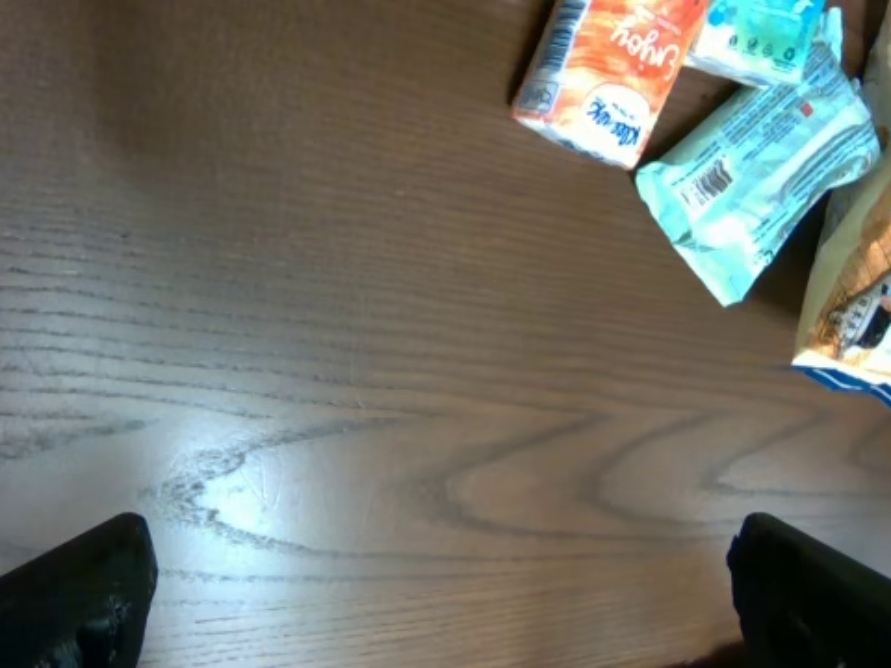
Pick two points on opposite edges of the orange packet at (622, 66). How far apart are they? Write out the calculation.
Physical span ≈ 5.4 cm
Edge pixels: (544, 33), (670, 87)
Span in the image = √((670 - 544)² + (87 - 33)²) = 137 px
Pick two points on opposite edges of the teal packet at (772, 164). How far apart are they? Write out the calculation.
Physical span ≈ 10.7 cm
Edge pixels: (675, 246), (858, 94)
Span in the image = √((858 - 675)² + (246 - 94)²) = 238 px
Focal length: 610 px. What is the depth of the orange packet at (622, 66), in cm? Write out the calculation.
Depth = focal length · physical span / span in the image = 610 · 5.4 / 137 = 24.0 cm
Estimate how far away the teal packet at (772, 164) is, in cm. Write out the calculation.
Depth = focal length · physical span / span in the image = 610 · 10.7 / 238 = 27.4 cm
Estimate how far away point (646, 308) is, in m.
0.308
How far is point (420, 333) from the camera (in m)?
0.262
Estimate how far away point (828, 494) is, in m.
0.436
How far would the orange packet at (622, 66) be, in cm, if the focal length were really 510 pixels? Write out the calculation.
Depth = focal length · physical span / span in the image = 510 · 5.4 / 137 = 20.1 cm
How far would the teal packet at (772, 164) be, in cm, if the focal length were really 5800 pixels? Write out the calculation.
Depth = focal length · physical span / span in the image = 5800 · 10.7 / 238 = 260.8 cm
